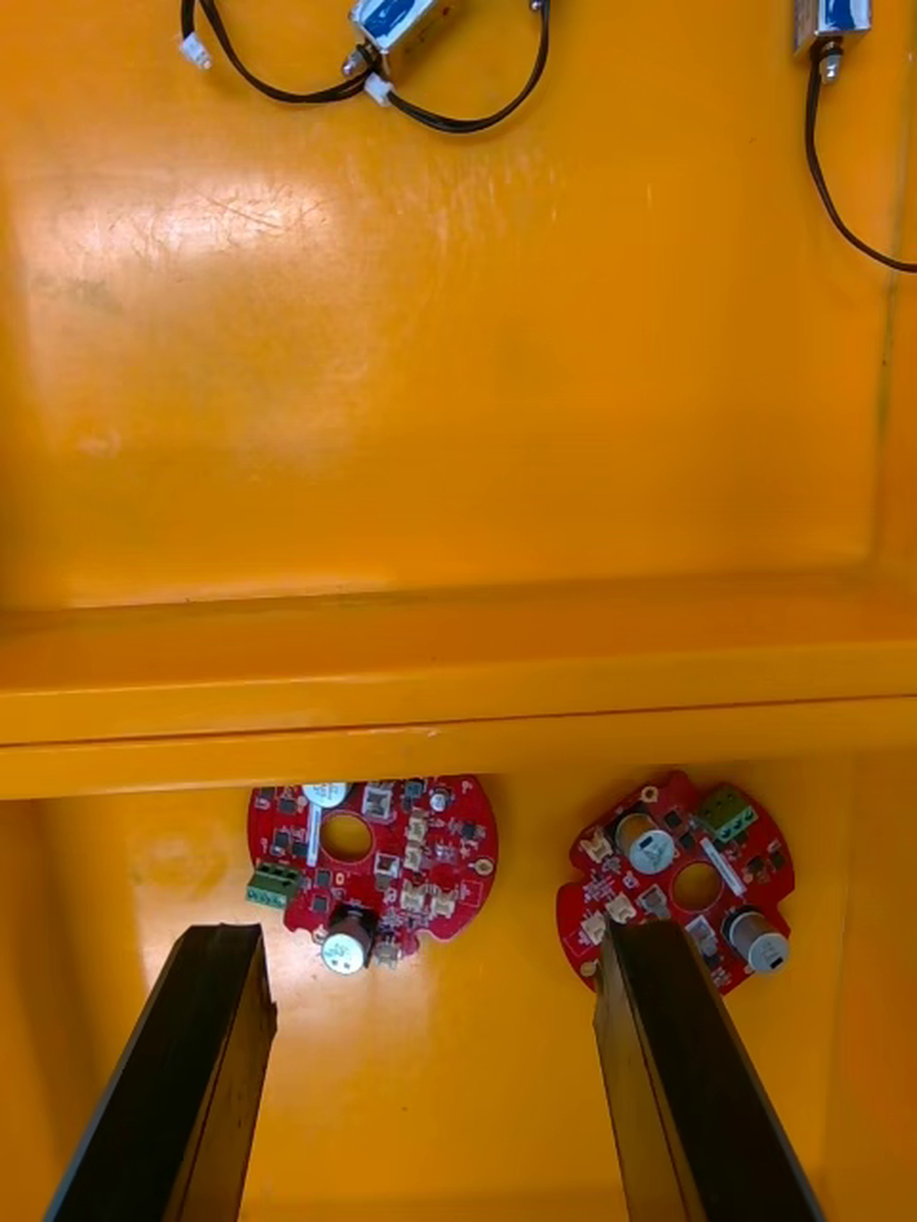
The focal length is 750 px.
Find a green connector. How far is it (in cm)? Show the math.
Position in the image: (725, 812)
Opposite edges: (707, 829), (744, 798)
Apparent size = sqrt((744 - 707)**2 + (829 - 798)**2) = 48 px
Physical size ~ 1.7 cm
Depth = focal length * physical size / apparent size = 750 * 1.7 / 48 = 26.6 cm
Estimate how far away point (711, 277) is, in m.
0.23
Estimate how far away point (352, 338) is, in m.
0.23
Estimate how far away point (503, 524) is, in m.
0.25
